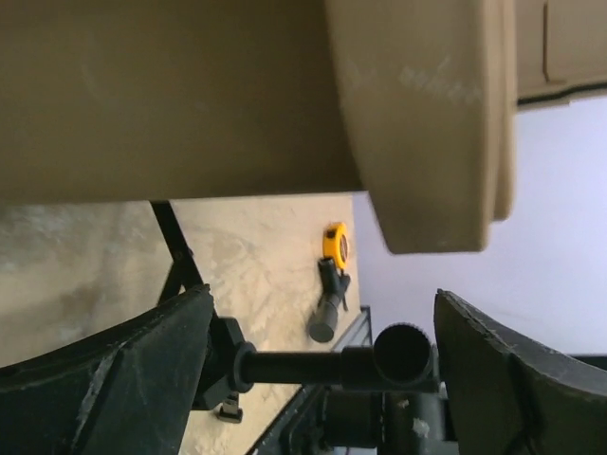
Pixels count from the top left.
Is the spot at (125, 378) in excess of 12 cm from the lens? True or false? False
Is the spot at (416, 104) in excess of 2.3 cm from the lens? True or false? True
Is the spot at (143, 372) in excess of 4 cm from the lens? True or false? True
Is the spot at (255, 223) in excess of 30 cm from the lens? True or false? True
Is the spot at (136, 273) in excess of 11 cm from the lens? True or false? True
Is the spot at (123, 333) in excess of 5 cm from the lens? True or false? True
